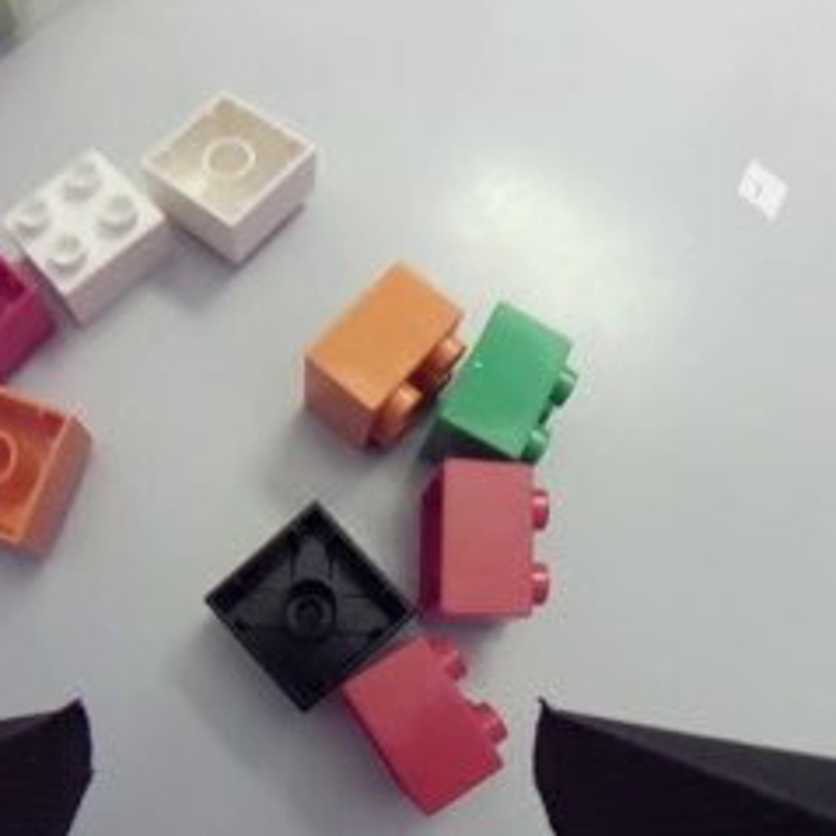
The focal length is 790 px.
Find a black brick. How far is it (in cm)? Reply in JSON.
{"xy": [313, 606], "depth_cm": 16.6}
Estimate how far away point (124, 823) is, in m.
0.175
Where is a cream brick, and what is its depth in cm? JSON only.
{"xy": [229, 169], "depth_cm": 19.0}
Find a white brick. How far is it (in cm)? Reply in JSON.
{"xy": [89, 232], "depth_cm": 18.2}
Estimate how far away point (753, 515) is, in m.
0.190
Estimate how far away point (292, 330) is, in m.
0.197
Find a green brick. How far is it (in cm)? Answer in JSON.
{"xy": [508, 383], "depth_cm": 16.2}
